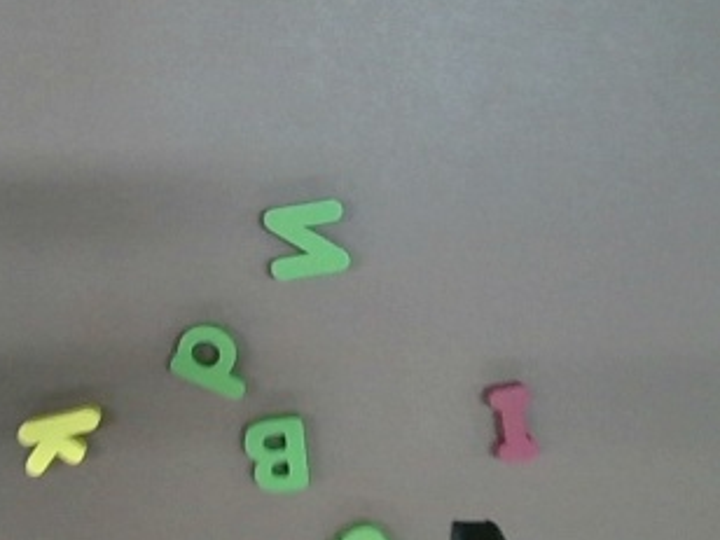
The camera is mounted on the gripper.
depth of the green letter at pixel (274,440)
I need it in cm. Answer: Roughly 38 centimeters.
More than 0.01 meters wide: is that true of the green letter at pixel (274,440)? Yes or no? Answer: Yes.
